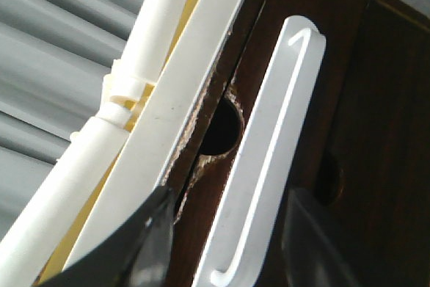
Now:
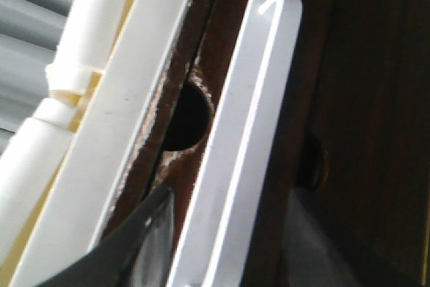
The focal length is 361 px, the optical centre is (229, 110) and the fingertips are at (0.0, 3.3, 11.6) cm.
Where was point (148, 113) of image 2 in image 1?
[190, 121]
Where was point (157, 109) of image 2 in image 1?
[197, 118]
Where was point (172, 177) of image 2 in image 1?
[206, 177]
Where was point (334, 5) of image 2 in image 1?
[356, 42]
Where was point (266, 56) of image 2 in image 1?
[292, 82]
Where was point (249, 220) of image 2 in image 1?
[271, 219]
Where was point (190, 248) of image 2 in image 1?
[218, 238]
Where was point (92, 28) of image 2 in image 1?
[149, 47]
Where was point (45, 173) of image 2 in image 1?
[104, 163]
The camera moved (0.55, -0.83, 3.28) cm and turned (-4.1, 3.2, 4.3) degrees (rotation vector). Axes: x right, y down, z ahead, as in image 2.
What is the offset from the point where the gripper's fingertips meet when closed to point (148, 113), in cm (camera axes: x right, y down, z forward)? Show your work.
In image 1: (190, 121)
Lens distortion: small
Without the rotation = (190, 121) rotated by (4.1, -3.2, -4.3) degrees = (169, 99)
Shift in x = 169 - 148 = 21 px
Pixels from centre = 169 - 229 = -60 px
Depth = (focal length * move right - pixels from centre * move ahead) / shift = (361 * 0.55 - (-60) * 3.28) / 21 = (198.55 - (-196.8)) / 21 = 395.35 / 21 = 18.8 cm
Right of the camera = (x - centre x) * depth / focal length = (148 - 229) * 18.8 / 361 = -4.2 cm
Down from the camera = (y - centre y) * depth / focal length = (113 - 110) * 18.8 / 361 = 0.2 cm
From the fingertips = (right, down, depth) - fingertips = (-4.2, 0.2, 18.8) - (0.0, 3.3, 11.6) = (-4.2, -3.1, 7.2) cm
Would the fingertips close on that exact spot? no
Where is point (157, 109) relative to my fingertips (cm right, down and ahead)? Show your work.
In image 1: (197, 118)
Lens distortion: small
Without the rotation = (197, 118) rotated by (4.1, -3.2, -4.3) degrees = (176, 95)
Shift in x = 176 - 157 = 19 px
Pixels from centre = 176 - 229 = -53 px
Depth = (focal length * move right - pixels from centre * move ahead) / shift = (361 * 0.55 - (-53) * 3.28) / 19 = (198.55 - (-173.84)) / 19 = 372.39 / 19 = 19.6 cm
Right of the camera = (x - centre x) * depth / focal length = (157 - 229) * 19.6 / 361 = -3.9 cm
Down from the camera = (y - centre y) * depth / focal length = (109 - 110) * 19.6 / 361 = -0.1 cm
From the fingertips = (right, down, depth) - fingertips = (-3.9, -0.1, 19.6) - (0.0, 3.3, 11.6) = (-3.9, -3.4, 8.0) cm
Would the fingertips close on that exact spot? no
